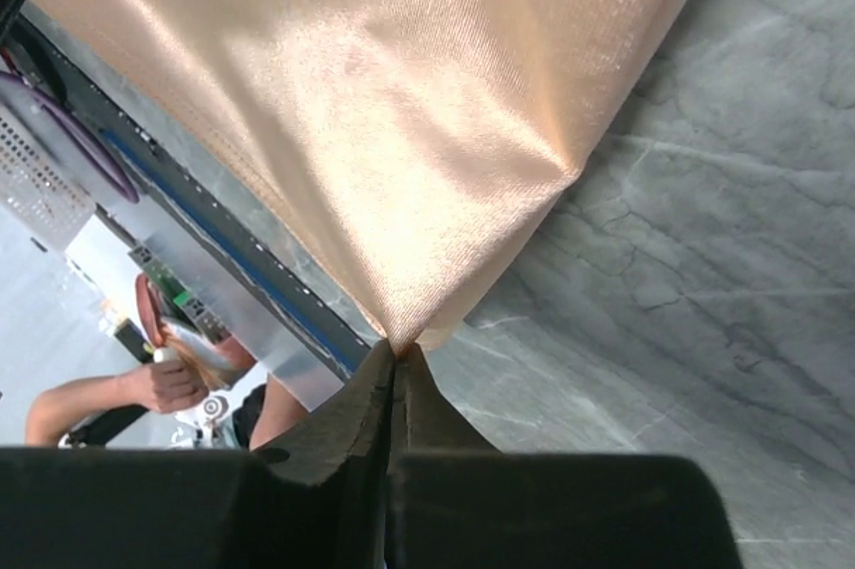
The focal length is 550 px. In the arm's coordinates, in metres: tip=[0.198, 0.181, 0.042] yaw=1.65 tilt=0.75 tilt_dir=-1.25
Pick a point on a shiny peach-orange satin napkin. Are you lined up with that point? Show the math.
Shiny peach-orange satin napkin: pixel (408, 103)
Where the gripper would land if lowered vertically: (472, 280)
Error right in the picture ≈ -0.018 m
Error up in the picture ≈ 0.059 m
Picture right, in the arm's axes = (cos(yaw), sin(yaw)) = (cos(1.65), sin(1.65)) = (-0.079, 0.997)
Picture up, in the arm's axes = (-sin(yaw), cos(yaw)) = (-0.997, -0.079)
Move = error right · picture right + error up · picture up = -0.018 · (-0.079, 0.997) + 0.059 · (-0.997, -0.079) = (-0.057, -0.023) m
Target = tip + move = (0.198, 0.181) + (-0.057, -0.023) = (0.141, 0.158) m
Length of the move = √((-0.057)² + (-0.023)²) = 0.061 m
Lined up (within 0.02 m)? 0.061 ≥ 0.02, so no
